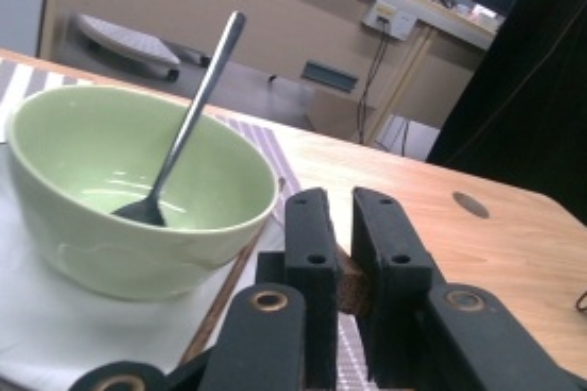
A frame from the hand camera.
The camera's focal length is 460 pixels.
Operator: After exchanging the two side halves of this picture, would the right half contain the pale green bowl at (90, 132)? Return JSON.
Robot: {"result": "yes"}
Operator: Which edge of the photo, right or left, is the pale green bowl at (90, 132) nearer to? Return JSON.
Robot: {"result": "left"}
